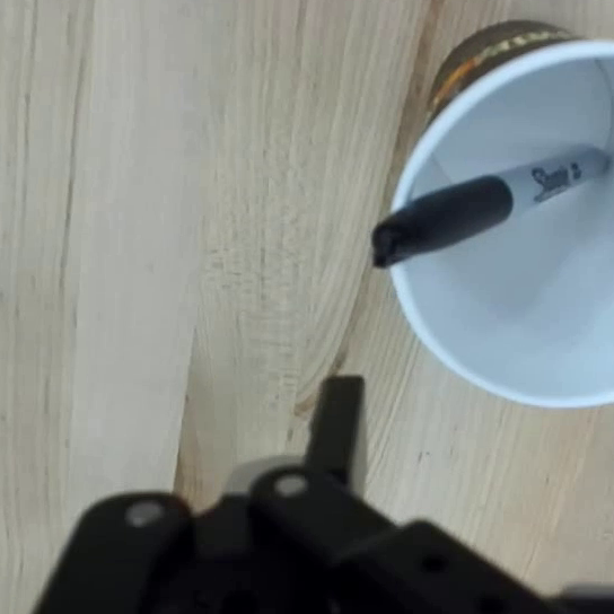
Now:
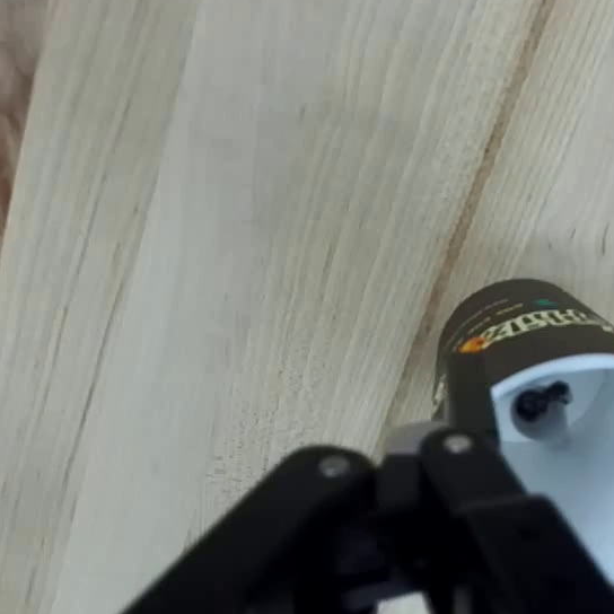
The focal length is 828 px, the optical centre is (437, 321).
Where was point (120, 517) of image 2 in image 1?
[123, 320]
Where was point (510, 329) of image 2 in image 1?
[497, 52]
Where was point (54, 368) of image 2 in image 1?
[28, 164]
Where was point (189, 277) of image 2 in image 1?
[151, 48]
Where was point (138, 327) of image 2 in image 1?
[107, 111]
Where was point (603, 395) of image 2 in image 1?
[613, 146]
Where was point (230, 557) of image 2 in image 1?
on the gripper
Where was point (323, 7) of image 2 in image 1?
out of view
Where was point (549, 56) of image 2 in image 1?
out of view
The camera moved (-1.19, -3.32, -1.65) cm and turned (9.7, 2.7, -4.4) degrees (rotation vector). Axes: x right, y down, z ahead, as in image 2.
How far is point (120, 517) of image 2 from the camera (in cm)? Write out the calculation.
Match in image 1: (123, 320)
Lens distortion: small
Corrected for the turn = (123, 320) rotated by (-9.7, -2.7, 4.4) degrees = (69, 436)
Shift in y = 436 − 517 = -81 px
Pixels from centre = 436 − 321 = 115 px
Depth = (focal length × move down − pixels from centre × move ahead) / shift = (828 × (-3.32) − 115 × (-1.65)) / (-81) = (-2748.96 − (-189.75)) / (-81) = -2559.21 / (-81) = 31.6 cm
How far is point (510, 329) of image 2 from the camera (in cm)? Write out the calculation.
Match in image 1: (497, 52)
Lens distortion: small
Corrected for the turn = (497, 52) rotated by (-9.7, -2.7, 4.4) degrees = (471, 204)
Shift in y = 204 − 329 = -125 px
Pixels from centre = 204 − 321 = -117 px
Depth = (focal length × move down − pixels from centre × move ahead) / shift = (828 × (-3.32) − (-117) × (-1.65)) / (-125) = (-2748.96 − 193.05) / (-125) = -2942.01 / (-125) = 23.5 cm
